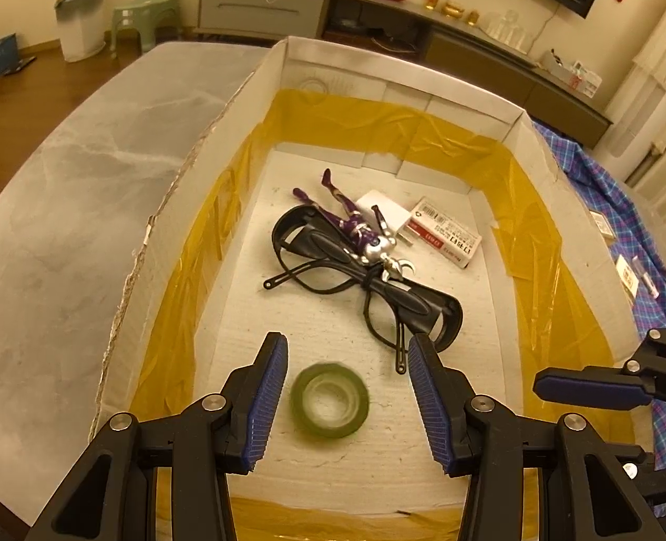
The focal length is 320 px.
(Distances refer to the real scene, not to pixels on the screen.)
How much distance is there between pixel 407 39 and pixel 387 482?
1.80m

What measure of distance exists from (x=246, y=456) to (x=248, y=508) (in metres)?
0.11

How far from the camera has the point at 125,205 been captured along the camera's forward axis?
240 millimetres

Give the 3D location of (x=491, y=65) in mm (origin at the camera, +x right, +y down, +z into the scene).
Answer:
(725, -941, 1148)

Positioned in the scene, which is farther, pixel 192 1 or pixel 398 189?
pixel 192 1

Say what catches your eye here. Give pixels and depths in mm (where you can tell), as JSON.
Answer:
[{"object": "red-and-white staple box", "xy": [446, 237], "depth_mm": 267}, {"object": "green tape roll", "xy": [330, 399], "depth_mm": 192}, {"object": "white plug", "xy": [380, 205], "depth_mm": 261}, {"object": "white foam box", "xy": [538, 129]}, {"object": "grey marble tabletop", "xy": [44, 245]}, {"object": "purple figurine", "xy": [358, 229], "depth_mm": 239}]

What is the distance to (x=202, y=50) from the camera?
434 millimetres

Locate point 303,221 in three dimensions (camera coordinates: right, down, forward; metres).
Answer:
(-0.021, -0.035, 0.234)

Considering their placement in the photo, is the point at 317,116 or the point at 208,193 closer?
the point at 208,193

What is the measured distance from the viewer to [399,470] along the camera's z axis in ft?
0.57

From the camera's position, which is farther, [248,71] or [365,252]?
[248,71]

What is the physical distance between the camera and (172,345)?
0.12m

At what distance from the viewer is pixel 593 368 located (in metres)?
0.11

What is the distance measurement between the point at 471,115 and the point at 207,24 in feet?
5.14

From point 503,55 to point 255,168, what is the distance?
1531 millimetres

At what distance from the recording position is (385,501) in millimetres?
161

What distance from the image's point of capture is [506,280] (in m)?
0.25

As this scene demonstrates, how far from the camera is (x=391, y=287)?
21.2cm
